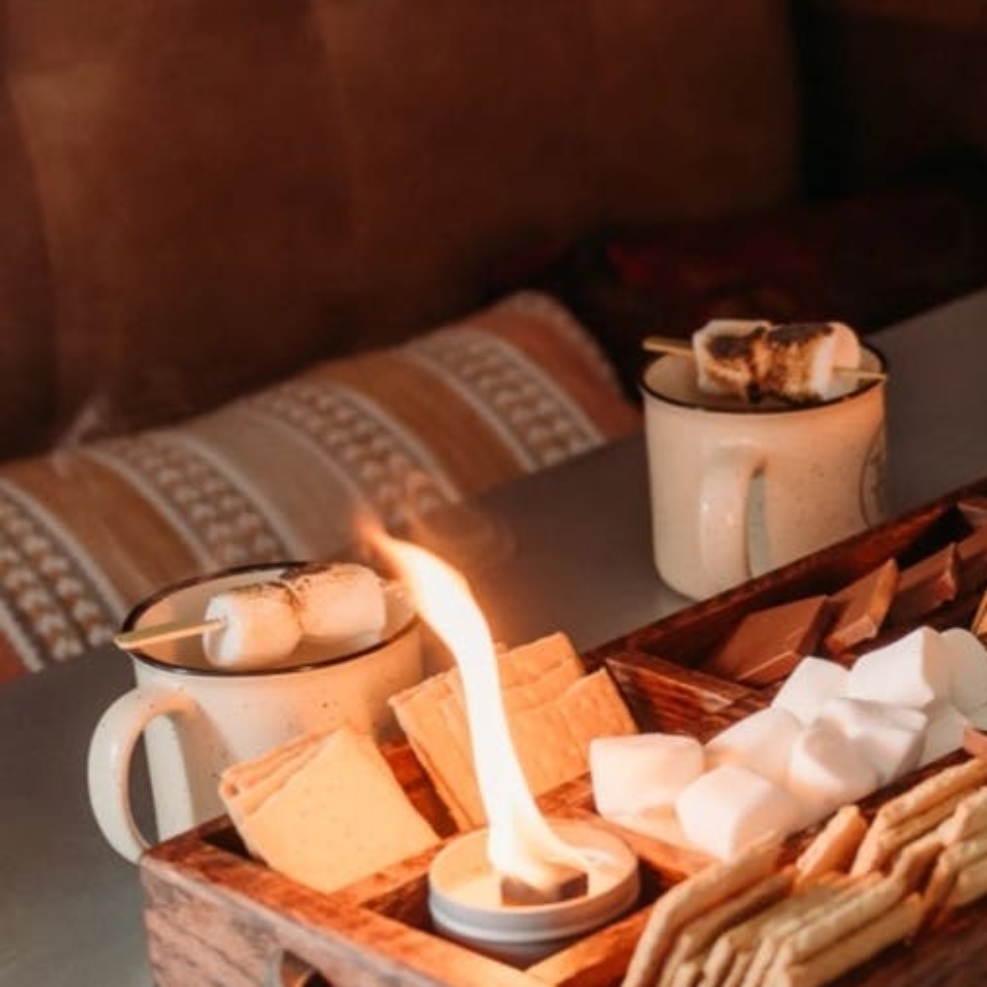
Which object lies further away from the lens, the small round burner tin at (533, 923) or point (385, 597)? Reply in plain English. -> The more distant is point (385, 597).
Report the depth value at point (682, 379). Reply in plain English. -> 151 cm, roughly.
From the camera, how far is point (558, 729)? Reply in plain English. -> That's 128 cm.
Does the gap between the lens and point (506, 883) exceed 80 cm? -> Yes.
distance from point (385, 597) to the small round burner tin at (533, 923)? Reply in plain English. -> They're about 22 cm apart.
